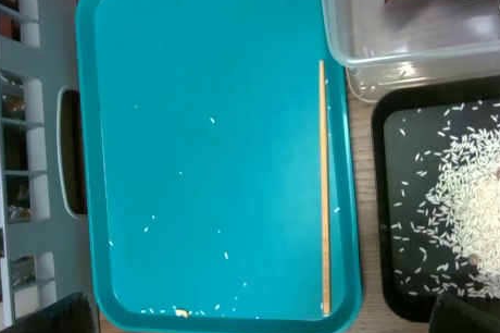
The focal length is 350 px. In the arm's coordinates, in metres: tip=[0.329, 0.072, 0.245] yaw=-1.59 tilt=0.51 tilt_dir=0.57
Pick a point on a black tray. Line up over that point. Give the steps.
Black tray: at (384, 207)
Where the gripper would land: (340, 219)
Error right in the image ≈ 0.038 m
Error up in the image ≈ 0.014 m
Image right, in the arm's axes = (cos(yaw), sin(yaw)) = (cos(-1.59), sin(-1.59)) = (-0.019, -1.000)
Image up, in the arm's axes = (-sin(yaw), cos(yaw)) = (1.000, -0.019)
Move = error right × image right + error up × image up = 0.038 × (-0.019, -1.000) + 0.014 × (1.000, -0.019) = (0.013, -0.038) m
Target = tip + move = (0.329, 0.072) + (0.013, -0.038) = (0.342, 0.034) m
Distance to move = √(0.013² + (-0.038)²) = 0.040 m
Already lined up (within 0.02 m)? 0.040 ≥ 0.02, so no
